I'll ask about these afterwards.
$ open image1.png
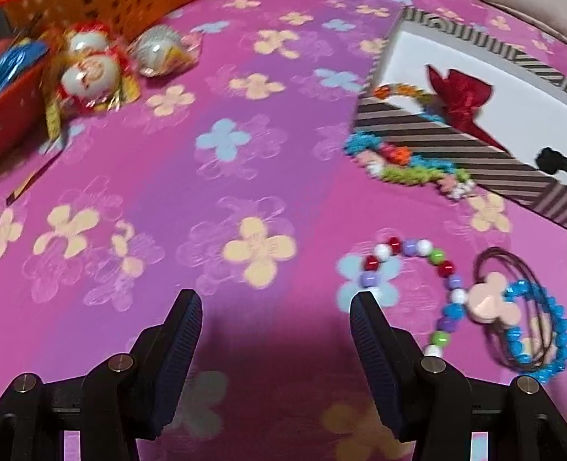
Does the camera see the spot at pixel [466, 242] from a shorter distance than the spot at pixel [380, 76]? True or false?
True
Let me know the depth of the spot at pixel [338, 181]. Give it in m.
Approximately 0.213 meters
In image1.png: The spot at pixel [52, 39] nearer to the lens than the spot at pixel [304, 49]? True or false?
True
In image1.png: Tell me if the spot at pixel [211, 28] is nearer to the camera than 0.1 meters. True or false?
False
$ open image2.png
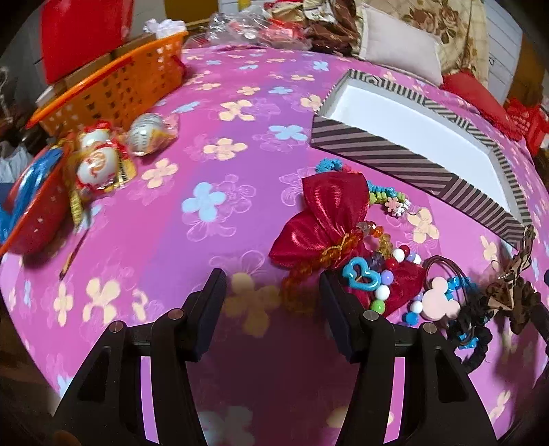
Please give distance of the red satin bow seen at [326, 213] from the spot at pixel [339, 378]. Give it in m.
Approximately 0.106 meters
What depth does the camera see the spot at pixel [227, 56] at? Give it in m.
Approximately 0.433 meters
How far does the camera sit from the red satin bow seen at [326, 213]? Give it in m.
Approximately 0.132 meters
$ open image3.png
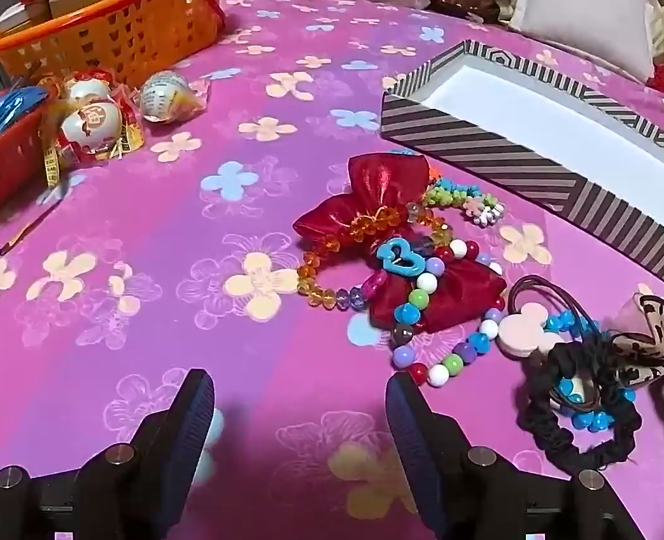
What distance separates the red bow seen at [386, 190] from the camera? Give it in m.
Approximately 0.206 meters
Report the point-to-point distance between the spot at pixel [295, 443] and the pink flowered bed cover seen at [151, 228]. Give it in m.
Approximately 0.155 meters
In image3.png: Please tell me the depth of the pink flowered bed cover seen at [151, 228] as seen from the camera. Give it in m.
Approximately 0.221 meters
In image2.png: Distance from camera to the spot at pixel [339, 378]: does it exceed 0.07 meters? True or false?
True
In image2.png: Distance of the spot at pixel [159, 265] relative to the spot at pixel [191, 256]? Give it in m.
Approximately 0.028 meters
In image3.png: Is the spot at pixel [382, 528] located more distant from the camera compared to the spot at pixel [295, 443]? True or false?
False
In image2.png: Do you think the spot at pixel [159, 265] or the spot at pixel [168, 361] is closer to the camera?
The spot at pixel [168, 361]
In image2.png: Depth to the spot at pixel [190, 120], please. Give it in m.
Approximately 0.241 meters
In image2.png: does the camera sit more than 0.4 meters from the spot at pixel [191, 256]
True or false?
False
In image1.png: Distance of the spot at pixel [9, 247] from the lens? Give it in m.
Approximately 0.177 meters
